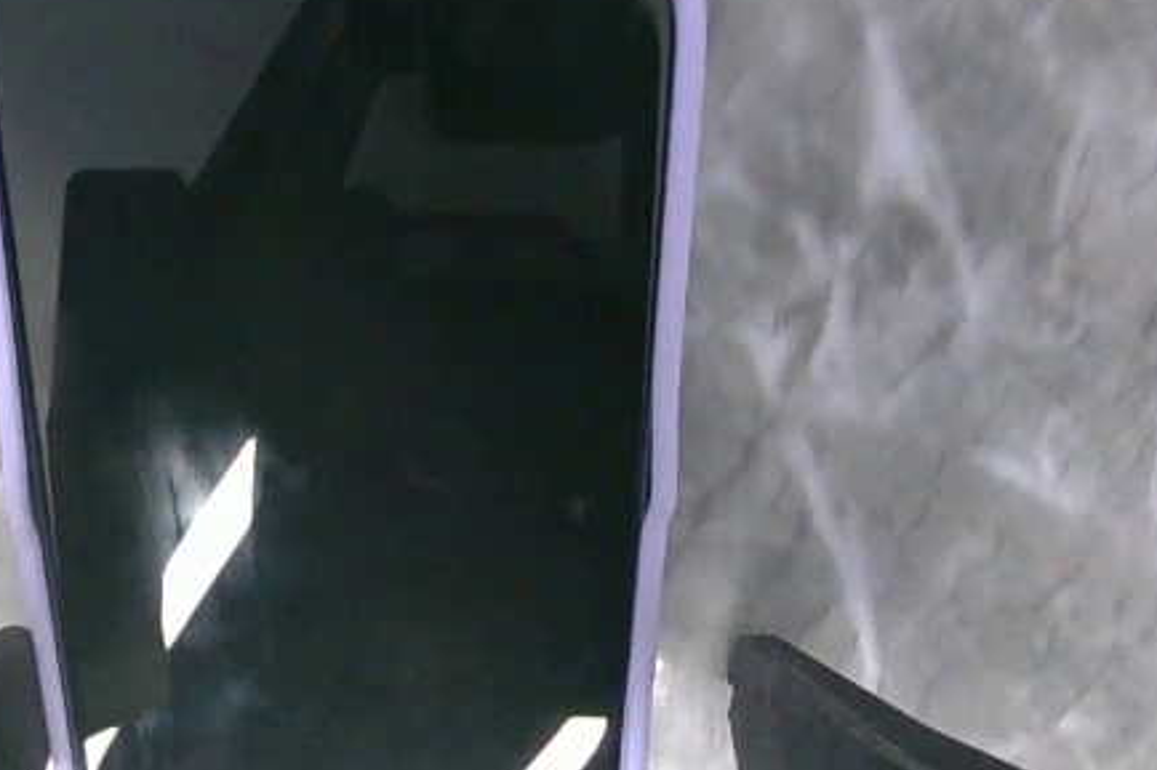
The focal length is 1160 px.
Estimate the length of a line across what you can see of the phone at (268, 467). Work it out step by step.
Actual span ≈ 8.2 cm
Edges: (3, 467), (673, 467)
Apparent span = 673 - 3 = 670 px
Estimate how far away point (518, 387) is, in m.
0.134
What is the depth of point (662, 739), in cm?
15.8
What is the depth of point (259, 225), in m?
0.128
